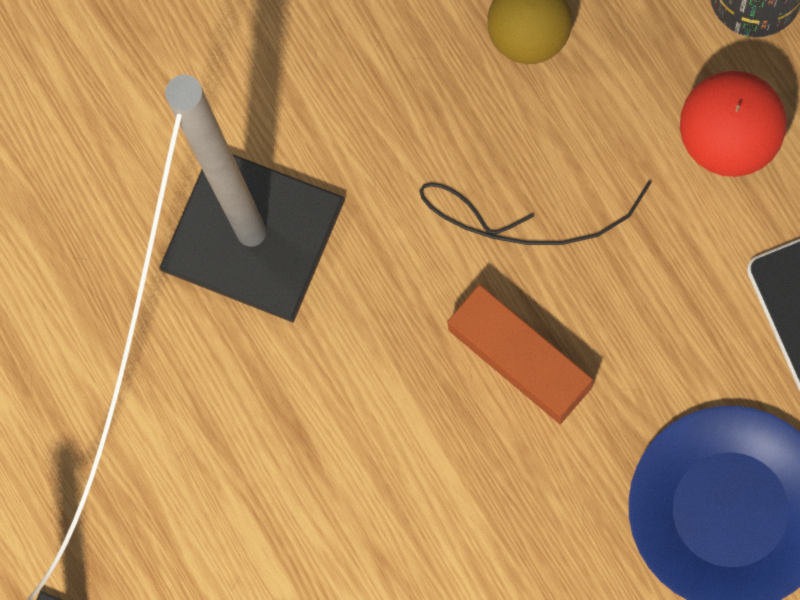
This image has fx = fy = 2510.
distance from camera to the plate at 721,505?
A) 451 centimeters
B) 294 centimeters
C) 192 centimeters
C
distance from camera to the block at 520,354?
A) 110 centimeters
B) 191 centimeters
B
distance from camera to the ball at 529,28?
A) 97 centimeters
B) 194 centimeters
B
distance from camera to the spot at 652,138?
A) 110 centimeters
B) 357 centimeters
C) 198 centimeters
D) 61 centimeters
C
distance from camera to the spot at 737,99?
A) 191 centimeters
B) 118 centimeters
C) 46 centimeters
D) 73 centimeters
A
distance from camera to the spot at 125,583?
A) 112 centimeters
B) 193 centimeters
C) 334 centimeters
B
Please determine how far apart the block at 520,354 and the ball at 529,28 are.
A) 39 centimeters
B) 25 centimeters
B
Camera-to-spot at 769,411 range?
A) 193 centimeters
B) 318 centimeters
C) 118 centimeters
A
